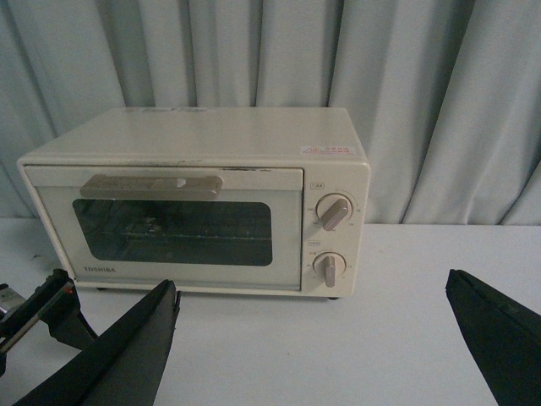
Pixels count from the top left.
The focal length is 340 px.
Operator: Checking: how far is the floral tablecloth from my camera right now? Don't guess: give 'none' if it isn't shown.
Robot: none
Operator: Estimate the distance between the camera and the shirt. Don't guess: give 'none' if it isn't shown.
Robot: none
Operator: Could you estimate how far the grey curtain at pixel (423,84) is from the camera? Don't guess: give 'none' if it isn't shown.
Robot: 0.468m
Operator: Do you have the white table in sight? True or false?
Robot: true
